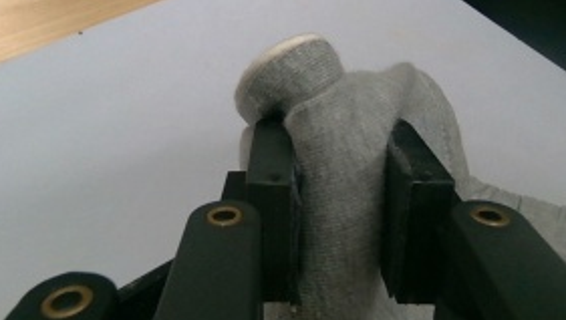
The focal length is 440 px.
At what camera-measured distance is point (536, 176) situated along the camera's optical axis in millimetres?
383

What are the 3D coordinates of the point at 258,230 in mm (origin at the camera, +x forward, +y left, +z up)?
(71, 4, -11)

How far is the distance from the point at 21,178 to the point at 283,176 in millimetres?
241

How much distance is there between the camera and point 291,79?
95 millimetres

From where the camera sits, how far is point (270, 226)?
0.261 ft

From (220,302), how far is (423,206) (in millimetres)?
41

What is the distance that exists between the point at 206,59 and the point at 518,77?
13.04 inches

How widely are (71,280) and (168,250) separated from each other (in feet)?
0.673

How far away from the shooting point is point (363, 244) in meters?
0.092

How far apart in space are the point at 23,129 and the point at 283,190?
0.262 meters

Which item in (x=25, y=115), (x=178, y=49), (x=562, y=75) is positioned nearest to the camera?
(x=25, y=115)

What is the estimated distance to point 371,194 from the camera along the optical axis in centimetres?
9.1

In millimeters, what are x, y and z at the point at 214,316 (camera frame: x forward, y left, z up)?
(54, 8, -19)

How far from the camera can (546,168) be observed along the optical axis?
15.45 inches

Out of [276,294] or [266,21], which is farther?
[266,21]

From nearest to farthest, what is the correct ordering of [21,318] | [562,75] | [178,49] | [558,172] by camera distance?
[21,318]
[178,49]
[558,172]
[562,75]

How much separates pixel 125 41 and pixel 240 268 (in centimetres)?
32.5

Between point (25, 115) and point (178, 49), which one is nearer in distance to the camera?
point (25, 115)

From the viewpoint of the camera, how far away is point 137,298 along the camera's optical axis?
2.77 inches

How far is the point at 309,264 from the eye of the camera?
0.301ft

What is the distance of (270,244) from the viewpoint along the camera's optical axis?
0.264 ft

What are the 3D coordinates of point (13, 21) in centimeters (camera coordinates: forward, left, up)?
(35.1, 22.0, 11.4)
